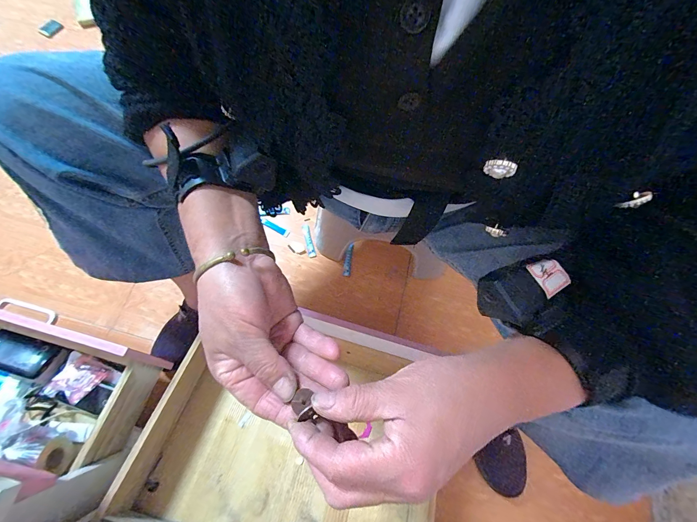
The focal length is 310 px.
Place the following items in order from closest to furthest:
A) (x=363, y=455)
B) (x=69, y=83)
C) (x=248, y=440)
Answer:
(x=363, y=455), (x=69, y=83), (x=248, y=440)

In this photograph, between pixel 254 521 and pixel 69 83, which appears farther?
pixel 254 521

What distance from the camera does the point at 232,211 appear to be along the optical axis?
0.249 metres

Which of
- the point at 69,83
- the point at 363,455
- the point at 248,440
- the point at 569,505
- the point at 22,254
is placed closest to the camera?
the point at 363,455

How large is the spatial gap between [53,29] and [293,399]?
1.273 meters

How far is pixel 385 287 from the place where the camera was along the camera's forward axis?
698 mm

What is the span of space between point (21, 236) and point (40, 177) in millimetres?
557

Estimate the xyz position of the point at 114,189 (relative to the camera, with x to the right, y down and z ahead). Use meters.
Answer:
(-0.272, -0.083, 0.366)

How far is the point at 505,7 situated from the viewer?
0.278 meters

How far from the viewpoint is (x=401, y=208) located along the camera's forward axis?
1.061 feet

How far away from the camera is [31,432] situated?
1.445 ft

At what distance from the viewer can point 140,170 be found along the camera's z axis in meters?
0.370

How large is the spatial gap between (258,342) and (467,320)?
555mm

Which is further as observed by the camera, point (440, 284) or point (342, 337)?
point (440, 284)

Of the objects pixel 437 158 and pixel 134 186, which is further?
pixel 134 186

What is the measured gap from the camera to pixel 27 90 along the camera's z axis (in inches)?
11.70

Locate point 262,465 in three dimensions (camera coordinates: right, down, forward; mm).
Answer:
(-139, 331, 508)

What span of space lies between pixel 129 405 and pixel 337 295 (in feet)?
1.323

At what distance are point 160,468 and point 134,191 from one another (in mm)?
431

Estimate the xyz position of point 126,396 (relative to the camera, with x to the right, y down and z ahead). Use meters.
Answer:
(-0.332, 0.204, 0.470)

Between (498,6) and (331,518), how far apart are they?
0.677 metres

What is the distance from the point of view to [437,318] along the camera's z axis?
67.1cm

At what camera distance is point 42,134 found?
310 millimetres
